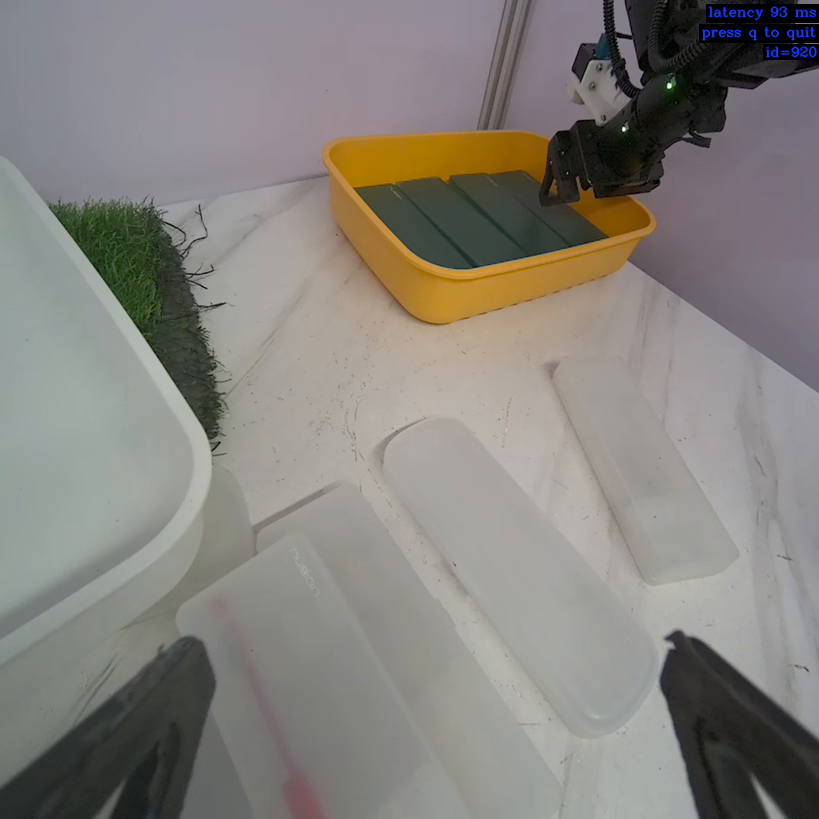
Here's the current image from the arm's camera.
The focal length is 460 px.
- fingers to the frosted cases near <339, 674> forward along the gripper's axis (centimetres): 7.7
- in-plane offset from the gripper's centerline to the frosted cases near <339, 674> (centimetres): left 5.0 and down 11.6
